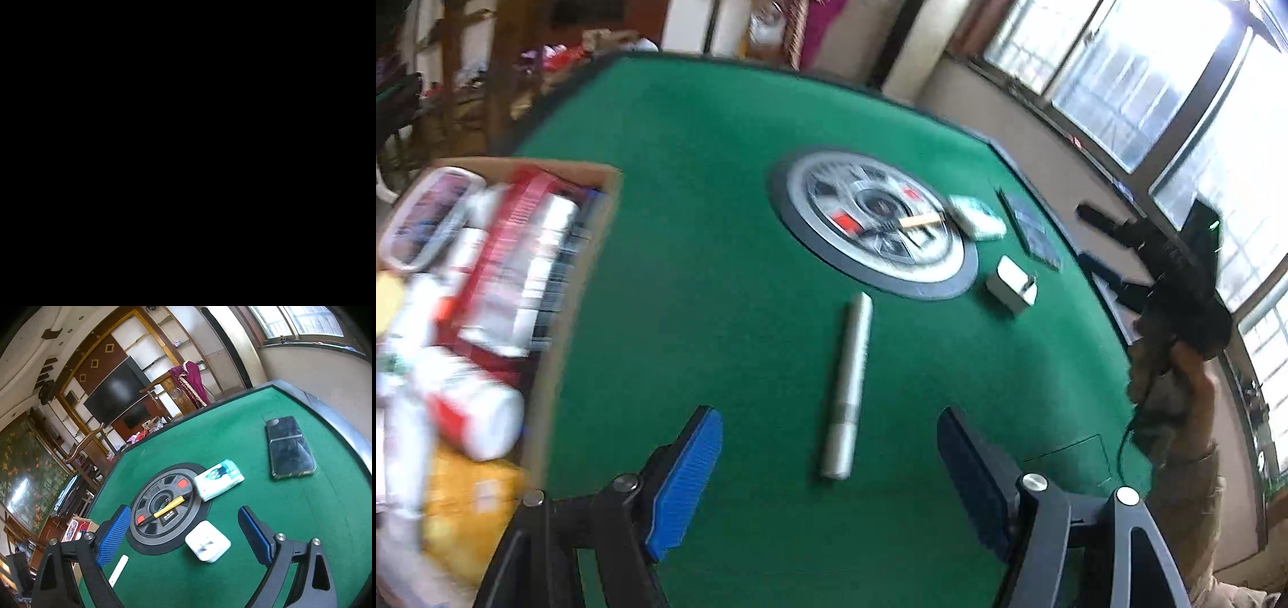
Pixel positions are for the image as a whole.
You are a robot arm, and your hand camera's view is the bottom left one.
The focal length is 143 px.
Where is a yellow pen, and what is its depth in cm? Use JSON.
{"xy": [167, 509], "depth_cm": 27.7}
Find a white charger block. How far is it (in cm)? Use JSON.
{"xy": [208, 540], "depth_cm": 16.6}
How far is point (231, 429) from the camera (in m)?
0.366
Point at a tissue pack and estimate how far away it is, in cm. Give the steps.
Pixel: (218, 479)
Opposite edges: (197, 491), (238, 468)
Span in pixels = sqrt((238 - 197)^2 + (491 - 468)^2) = 47 px
Physical span ≈ 8.3 cm
Distance from the camera = focal length * physical span / span in pixels = 143 * 8.3 / 47 = 25.3 cm
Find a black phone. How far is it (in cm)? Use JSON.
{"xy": [288, 450], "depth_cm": 20.8}
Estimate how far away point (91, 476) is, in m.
1.709
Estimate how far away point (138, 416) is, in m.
2.277
